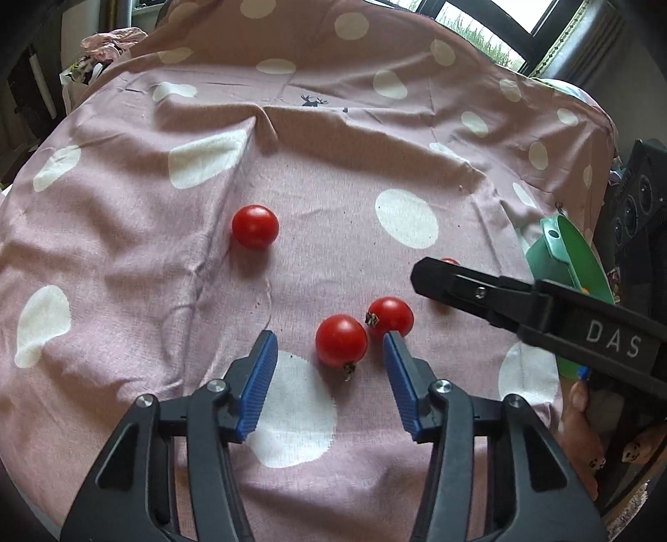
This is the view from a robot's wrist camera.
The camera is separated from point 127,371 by 8 cm.
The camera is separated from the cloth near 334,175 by 22 cm.
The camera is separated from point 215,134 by 18 cm.
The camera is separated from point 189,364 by 10 cm.
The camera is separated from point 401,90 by 35 cm.
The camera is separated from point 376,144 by 23 cm.
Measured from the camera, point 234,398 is 7 cm away.
